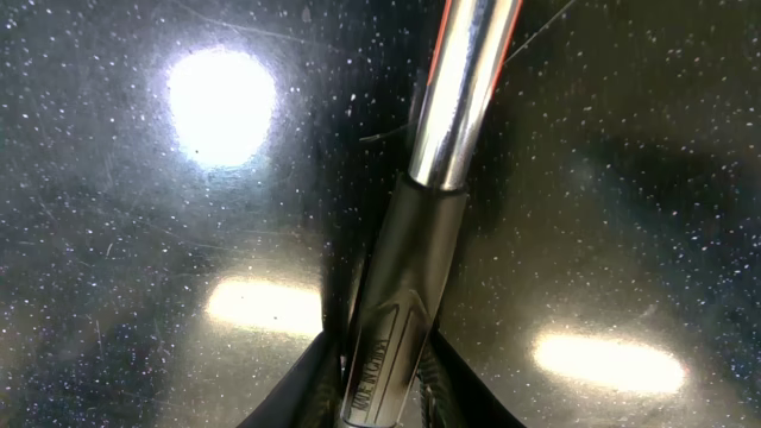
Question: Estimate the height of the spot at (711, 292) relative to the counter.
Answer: 0.0 centimeters

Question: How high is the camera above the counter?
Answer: 7.1 centimeters

